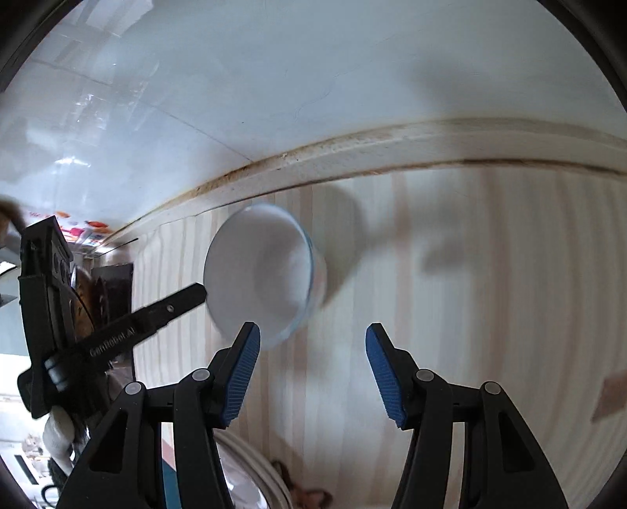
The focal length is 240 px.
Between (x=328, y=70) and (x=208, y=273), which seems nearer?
(x=328, y=70)

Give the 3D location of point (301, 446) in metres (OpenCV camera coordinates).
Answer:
(-0.012, 0.190, 0.201)

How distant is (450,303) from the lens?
0.16m

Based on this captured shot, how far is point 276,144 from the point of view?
179 mm

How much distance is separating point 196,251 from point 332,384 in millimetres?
243

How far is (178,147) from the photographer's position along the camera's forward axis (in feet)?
0.55

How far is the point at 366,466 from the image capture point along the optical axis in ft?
0.55

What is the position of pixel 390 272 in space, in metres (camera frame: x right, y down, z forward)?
(0.062, 0.005, 0.186)

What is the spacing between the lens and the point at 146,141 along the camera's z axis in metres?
0.15

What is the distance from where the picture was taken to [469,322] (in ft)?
0.50

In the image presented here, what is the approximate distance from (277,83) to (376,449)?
289 mm

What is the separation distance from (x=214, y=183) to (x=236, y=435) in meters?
0.31

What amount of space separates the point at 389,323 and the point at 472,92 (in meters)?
0.18

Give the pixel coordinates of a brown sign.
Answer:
[611,396]

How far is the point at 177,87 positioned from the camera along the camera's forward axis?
9.9 centimetres

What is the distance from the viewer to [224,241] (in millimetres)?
205

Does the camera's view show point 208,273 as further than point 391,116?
Yes
